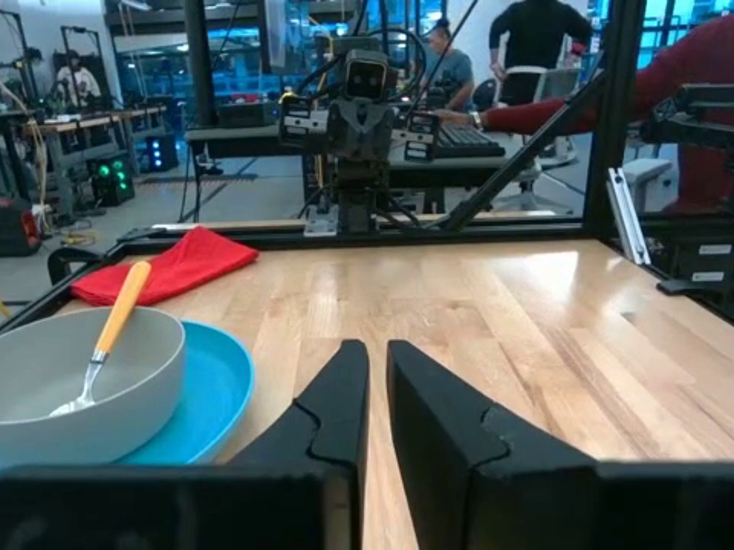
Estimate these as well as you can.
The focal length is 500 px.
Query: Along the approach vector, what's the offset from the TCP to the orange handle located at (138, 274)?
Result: Around 32 centimeters forward.
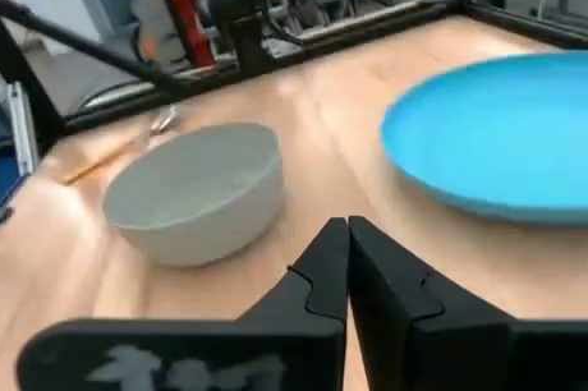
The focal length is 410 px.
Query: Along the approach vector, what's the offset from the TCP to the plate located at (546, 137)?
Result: Around 24 centimeters forward.
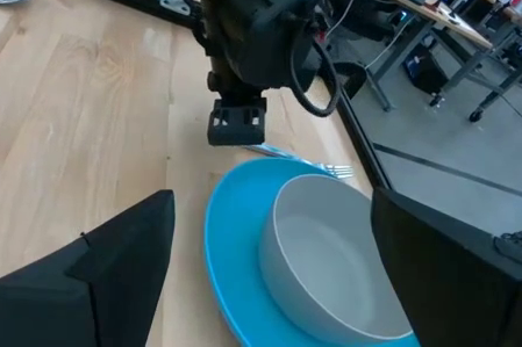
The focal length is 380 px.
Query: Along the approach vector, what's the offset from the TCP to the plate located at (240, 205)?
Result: Around 23 centimeters forward.
